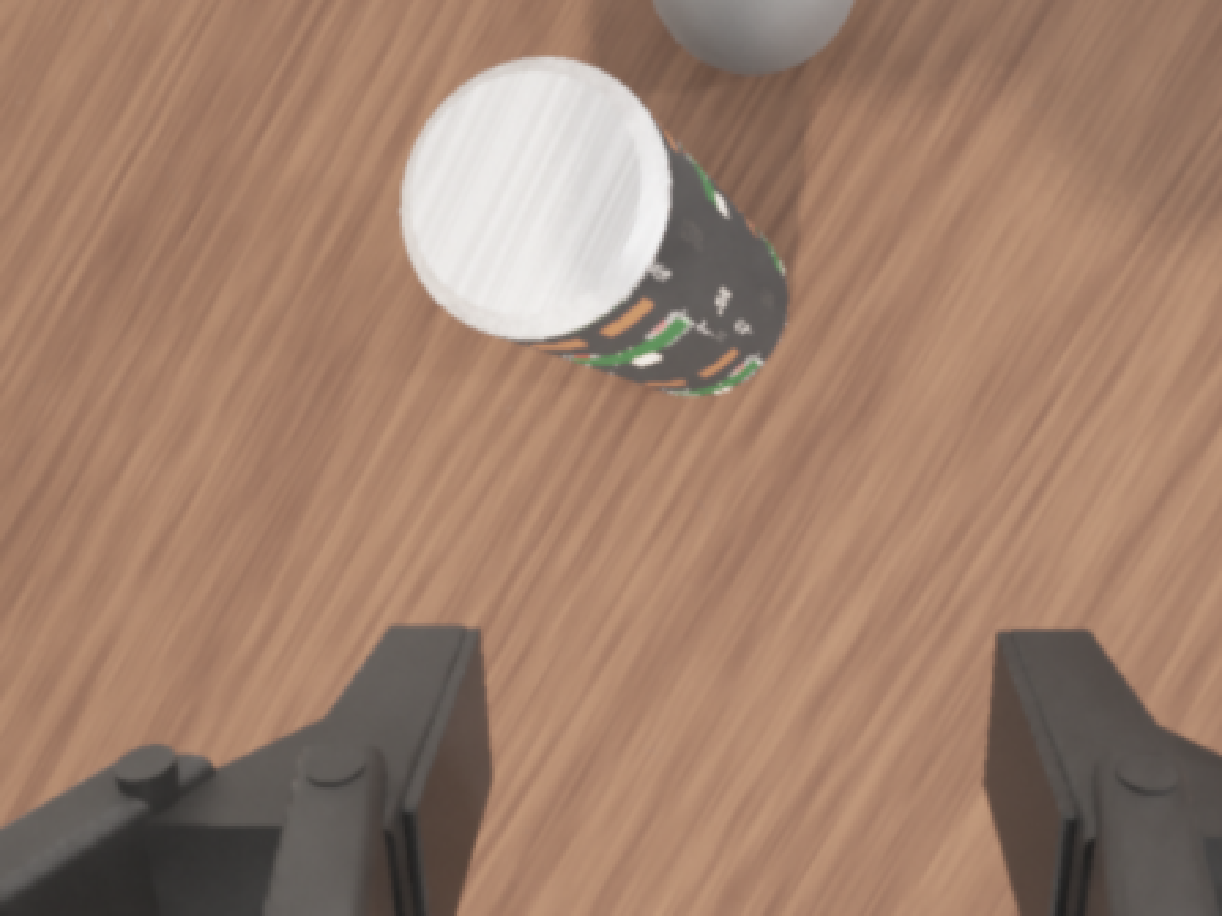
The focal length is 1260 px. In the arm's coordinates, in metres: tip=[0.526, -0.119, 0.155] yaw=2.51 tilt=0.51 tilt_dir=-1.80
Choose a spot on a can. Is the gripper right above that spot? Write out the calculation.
Can: pixel (589, 233)
Going straight down, the gripper lands at: (909, 581)
Offset right in the image ≈ -0.046 m
Offset up in the image ≈ 0.069 m
Image right, in the arm's axes = (cos(yaw), sin(yaw)) = (cos(2.51), sin(2.51)) = (-0.807, 0.590)
Image up, in the arm's axes = (-sin(yaw), cos(yaw)) = (-0.590, -0.807)
Move = offset right × image right + offset up × image up = -0.046 × (-0.807, 0.590) + 0.069 × (-0.590, -0.807) = (-0.004, -0.083) m
Goal = tip + move = (0.526, -0.119) + (-0.004, -0.083) = (0.522, -0.202) m
Length of the move = √((-0.004)² + (-0.083)²) = 0.083 m
Lined up (within 0.02 m)? 0.083 ≥ 0.02, so no
